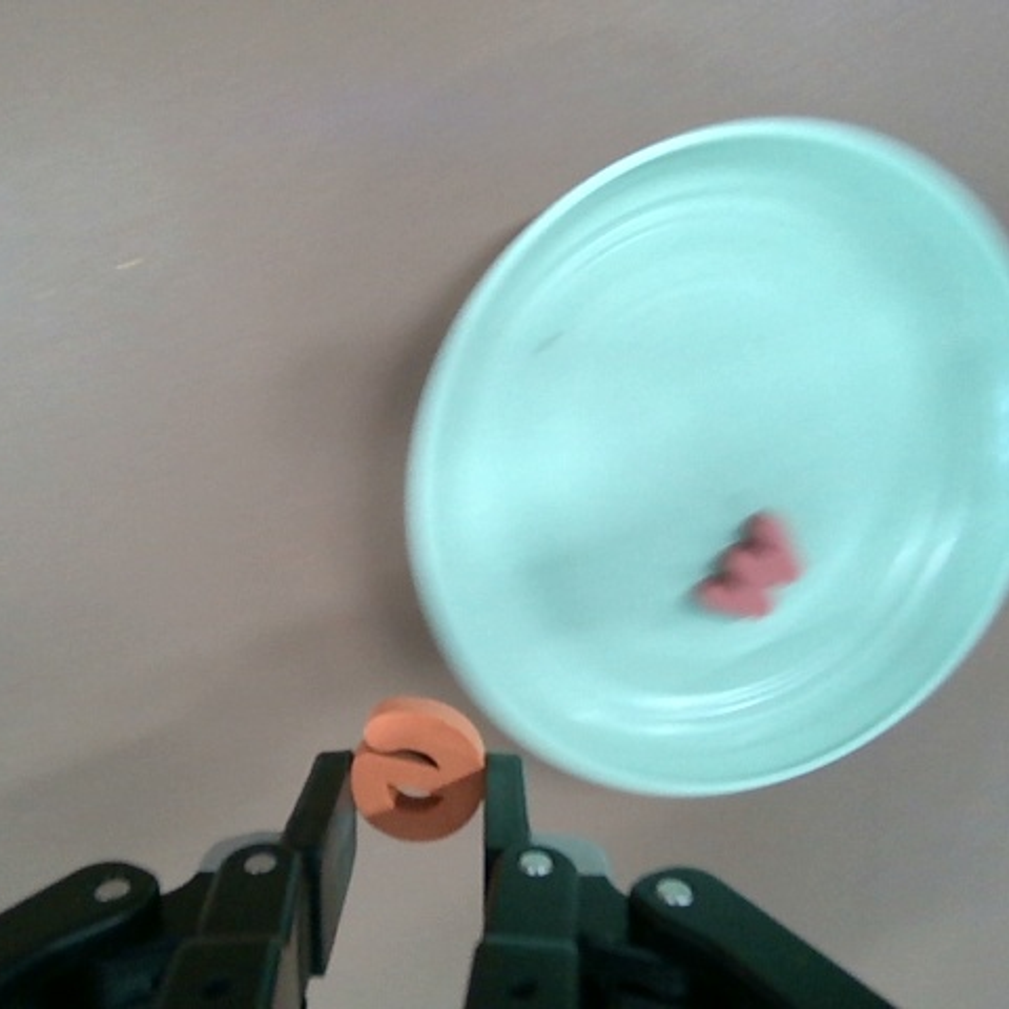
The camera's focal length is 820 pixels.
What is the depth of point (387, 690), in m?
0.260
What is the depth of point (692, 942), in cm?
10.0
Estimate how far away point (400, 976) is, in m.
0.287
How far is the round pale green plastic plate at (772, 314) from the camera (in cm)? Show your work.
Actual span ≈ 19.9 cm
Edges: (730, 125), (730, 791)
Span in the image = 791 - 125 = 666 px
Distance from the camera = focal length · actual span / span in the image = 820 · 19.9 / 666 = 24.5 cm
